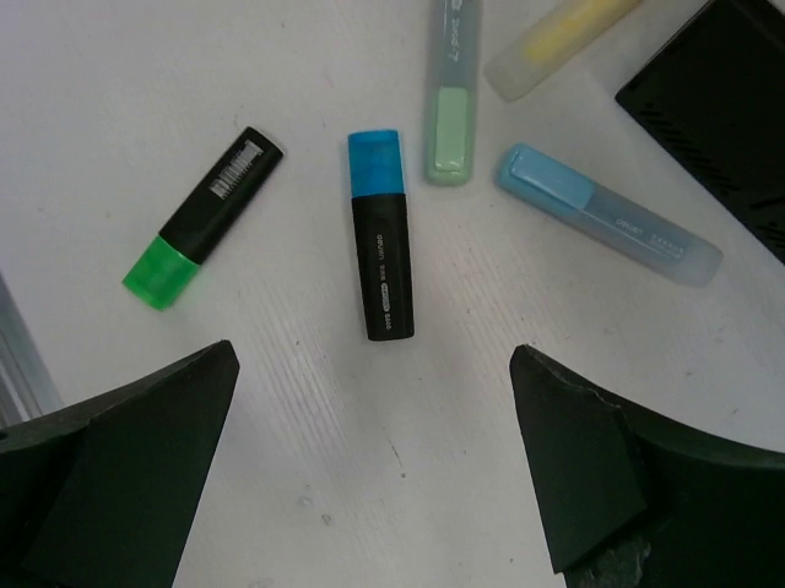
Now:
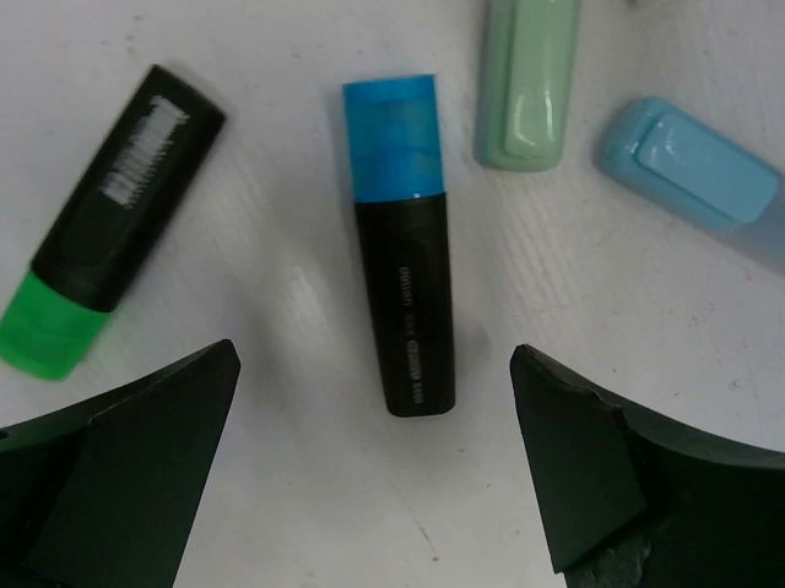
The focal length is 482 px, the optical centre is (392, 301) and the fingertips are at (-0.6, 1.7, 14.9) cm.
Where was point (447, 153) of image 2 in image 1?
[407, 177]
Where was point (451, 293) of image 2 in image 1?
[411, 262]
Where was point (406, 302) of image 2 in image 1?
[380, 257]
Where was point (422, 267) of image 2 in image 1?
[389, 234]
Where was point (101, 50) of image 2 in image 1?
[219, 122]
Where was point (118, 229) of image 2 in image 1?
[216, 210]
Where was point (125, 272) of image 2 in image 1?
[214, 238]
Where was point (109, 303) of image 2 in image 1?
[201, 258]
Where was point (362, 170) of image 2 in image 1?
[356, 179]
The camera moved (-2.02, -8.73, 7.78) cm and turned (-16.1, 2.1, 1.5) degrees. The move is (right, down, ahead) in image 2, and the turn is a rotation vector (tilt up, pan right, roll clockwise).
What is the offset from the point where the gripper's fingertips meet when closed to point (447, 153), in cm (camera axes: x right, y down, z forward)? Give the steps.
Match in image 1: (407, 177)
Lens distortion: small
With the camera's turn undone = (407, 177) rotated by (16.1, -2.1, -1.5) degrees = (384, 17)
Disparity in y = 17 − 153 = -136 px
Pixels from centre = 17 − 301 = -284 px
Depth = (focal length × move down − pixels from centre × move ahead) / disparity = (482 × (-8.73) − (-284) × 7.78) / (-136) = (-4207.86 − (-2209.52)) / (-136) = -1998.34 / (-136) = 14.7 cm
Right of the camera = (x − centre x) × depth / focal length = (447 − 392) × 14.7 / 482 = 1.7 cm
Down from the camera = (y − centre y) × depth / focal length = (153 − 301) × 14.7 / 482 = -4.5 cm
From the fingertips = (right, down, depth) − fingertips = (1.7, -4.5, 14.7) − (-0.6, 1.7, 14.9) = (2.3, -6.2, -0.2) cm
Between the fingers? no
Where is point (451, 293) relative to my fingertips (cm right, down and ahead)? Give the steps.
Match in image 1: (411, 262)
Lens distortion: small
With the camera's turn undone = (411, 262) rotated by (16.1, -2.1, -1.5) degrees = (391, 118)
Disparity in y = 118 − 293 = -175 px
Pixels from centre = 118 − 301 = -183 px
Depth = (focal length × move down − pixels from centre × move ahead) / disparity = (482 × (-8.73) − (-183) × 7.78) / (-175) = (-4207.86 − (-1423.74)) / (-175) = -2784.12 / (-175) = 15.9 cm
Right of the camera = (x − centre x) × depth / focal length = (451 − 392) × 15.9 / 482 = 1.9 cm
Down from the camera = (y − centre y) × depth / focal length = (293 − 301) × 15.9 / 482 = -0.3 cm
From the fingertips = (right, down, depth) − fingertips = (1.9, -0.3, 15.9) − (-0.6, 1.7, 14.9) = (2.5, -2.0, 1.0) cm
Between the fingers? no
